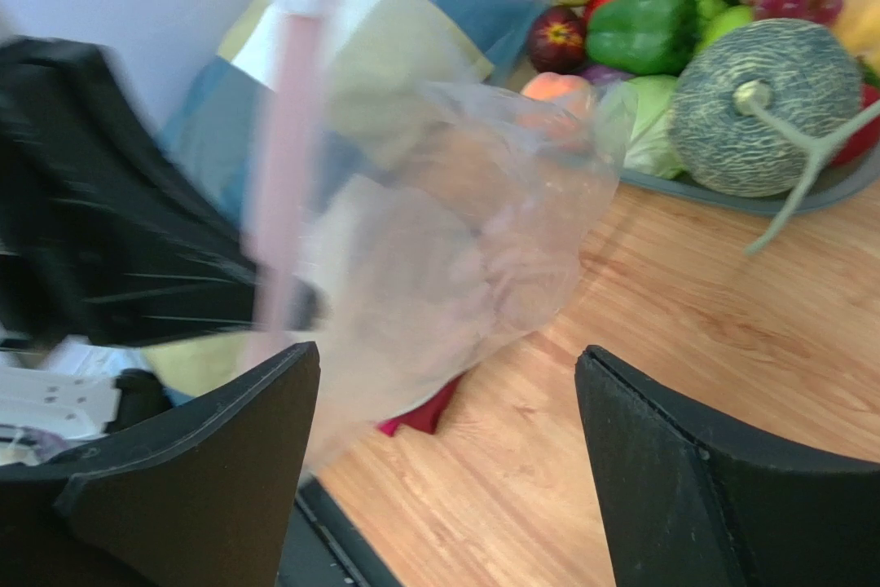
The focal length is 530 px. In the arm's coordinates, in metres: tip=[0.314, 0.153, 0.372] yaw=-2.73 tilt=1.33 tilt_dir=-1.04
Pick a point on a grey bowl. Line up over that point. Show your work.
Grey bowl: at (868, 171)
Spot straight below the gripper: (633, 467)
Error right in the picture ~ 0.197 m
Error up in the picture ~ 0.181 m
Picture right, in the arm's axes = (cos(yaw), sin(yaw)) = (cos(-2.73), sin(-2.73)) = (-0.916, -0.400)
Picture up, in the arm's axes = (-sin(yaw), cos(yaw)) = (0.400, -0.916)
Move = error right * picture right + error up * picture up = 0.197 * (-0.916, -0.400) + 0.181 * (0.400, -0.916) = (-0.108, -0.245) m
Target = tip + move = (0.314, 0.153) + (-0.108, -0.245) = (0.206, -0.092) m
Length of the move = sqrt((-0.108)**2 + (-0.245)**2) = 0.268 m
Already lined up (within 0.02 m)? 0.268 >= 0.02, so no
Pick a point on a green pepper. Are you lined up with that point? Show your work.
Green pepper: at (636, 30)
Spot straight below the gripper: (633, 467)
Error right in the picture ~ 0.070 m
Error up in the picture ~ 0.347 m
Picture right, in the arm's axes = (cos(yaw), sin(yaw)) = (cos(-2.73), sin(-2.73)) = (-0.916, -0.400)
Picture up, in the arm's axes = (-sin(yaw), cos(yaw)) = (0.400, -0.916)
Move = error right * picture right + error up * picture up = 0.070 * (-0.916, -0.400) + 0.347 * (0.400, -0.916) = (0.075, -0.346) m
Target = tip + move = (0.314, 0.153) + (0.075, -0.346) = (0.389, -0.193) m
Length of the move = sqrt(0.075**2 + (-0.346)**2) = 0.354 m
Lined up (within 0.02 m)? 0.354 >= 0.02, so no
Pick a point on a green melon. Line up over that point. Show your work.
Green melon: at (765, 103)
Spot straight below the gripper: (633, 467)
Error right in the picture ~ 0.135 m
Error up in the picture ~ 0.203 m
Picture right, in the arm's axes = (cos(yaw), sin(yaw)) = (cos(-2.73), sin(-2.73)) = (-0.916, -0.400)
Picture up, in the arm's axes = (-sin(yaw), cos(yaw)) = (0.400, -0.916)
Move = error right * picture right + error up * picture up = 0.135 * (-0.916, -0.400) + 0.203 * (0.400, -0.916) = (-0.042, -0.240) m
Target = tip + move = (0.314, 0.153) + (-0.042, -0.240) = (0.272, -0.087) m
Length of the move = sqrt((-0.042)**2 + (-0.240)**2) = 0.244 m
Already lined up (within 0.02 m)? 0.244 >= 0.02, so no
